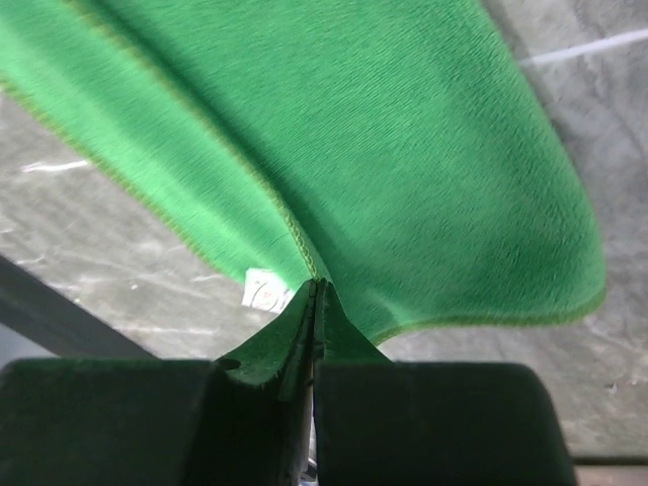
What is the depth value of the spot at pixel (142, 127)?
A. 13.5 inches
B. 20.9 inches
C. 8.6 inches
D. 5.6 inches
D. 5.6 inches
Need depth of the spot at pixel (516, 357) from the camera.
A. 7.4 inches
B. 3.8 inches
A. 7.4 inches
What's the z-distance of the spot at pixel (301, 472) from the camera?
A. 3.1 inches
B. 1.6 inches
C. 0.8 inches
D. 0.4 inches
A. 3.1 inches
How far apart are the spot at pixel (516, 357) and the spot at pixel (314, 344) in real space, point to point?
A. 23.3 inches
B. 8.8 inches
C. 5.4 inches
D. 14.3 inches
C. 5.4 inches
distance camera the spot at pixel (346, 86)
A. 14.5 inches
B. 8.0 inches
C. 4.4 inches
C. 4.4 inches
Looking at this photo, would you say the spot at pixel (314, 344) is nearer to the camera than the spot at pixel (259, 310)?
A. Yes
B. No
A. Yes
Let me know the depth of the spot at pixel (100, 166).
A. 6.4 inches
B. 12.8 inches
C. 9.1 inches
A. 6.4 inches
